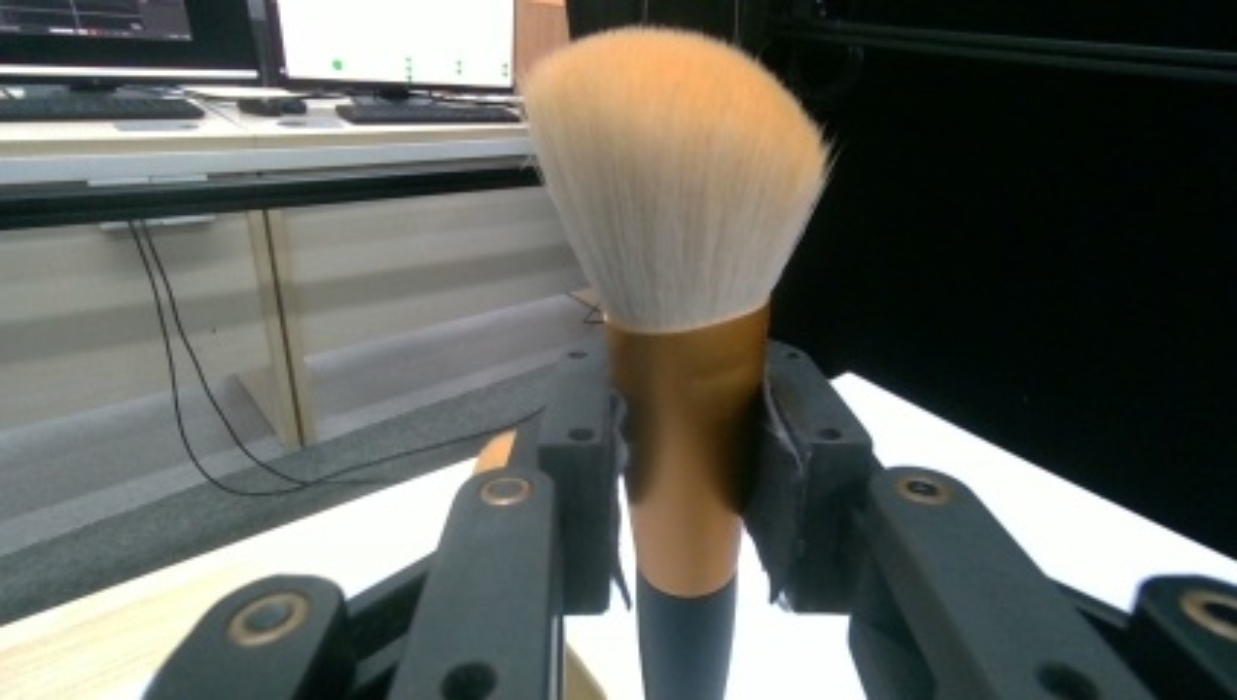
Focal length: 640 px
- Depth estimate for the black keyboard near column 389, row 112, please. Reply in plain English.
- Maybe 144.3 centimetres.
